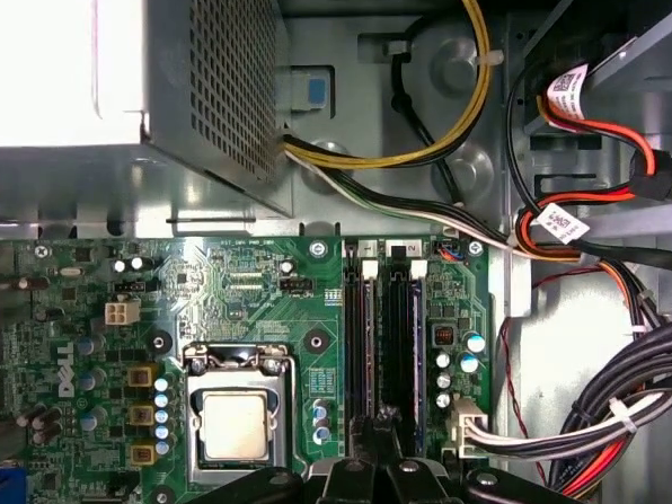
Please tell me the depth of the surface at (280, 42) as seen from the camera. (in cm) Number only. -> 19.6
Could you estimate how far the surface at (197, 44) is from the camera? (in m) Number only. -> 0.092
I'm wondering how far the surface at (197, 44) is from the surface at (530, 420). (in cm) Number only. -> 21.7
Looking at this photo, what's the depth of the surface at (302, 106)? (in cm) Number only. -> 22.1
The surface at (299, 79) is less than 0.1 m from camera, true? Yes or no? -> no
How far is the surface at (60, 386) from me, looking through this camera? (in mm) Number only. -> 215
